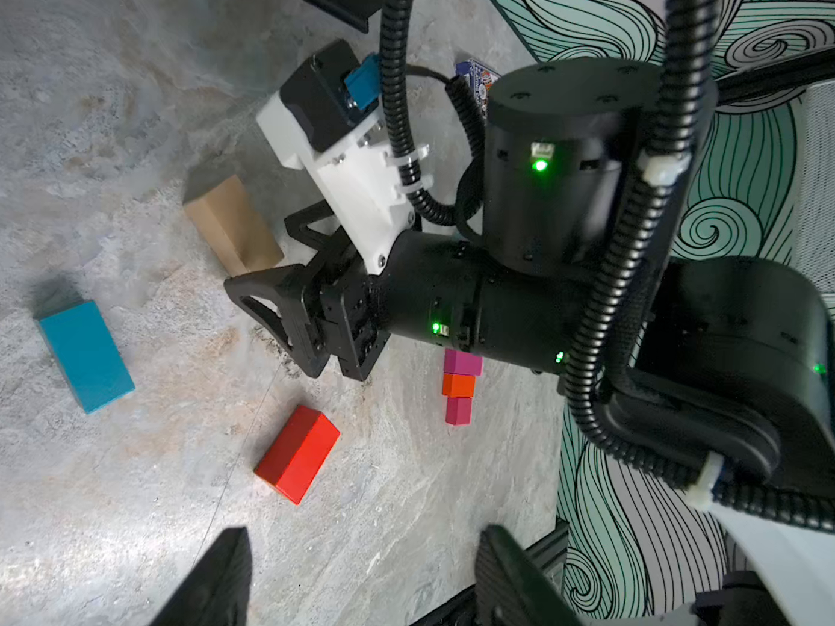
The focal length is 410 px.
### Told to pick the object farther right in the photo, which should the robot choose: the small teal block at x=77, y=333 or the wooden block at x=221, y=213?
The wooden block.

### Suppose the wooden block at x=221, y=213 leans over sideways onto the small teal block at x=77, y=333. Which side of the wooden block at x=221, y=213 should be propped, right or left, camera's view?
Left.

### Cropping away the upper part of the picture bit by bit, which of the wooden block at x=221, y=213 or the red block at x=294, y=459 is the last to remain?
The red block.

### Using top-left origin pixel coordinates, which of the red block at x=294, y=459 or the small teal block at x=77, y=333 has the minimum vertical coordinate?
The small teal block.

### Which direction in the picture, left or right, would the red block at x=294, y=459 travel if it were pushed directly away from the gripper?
Left.

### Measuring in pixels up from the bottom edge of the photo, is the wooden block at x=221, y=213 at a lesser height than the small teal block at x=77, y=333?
No.

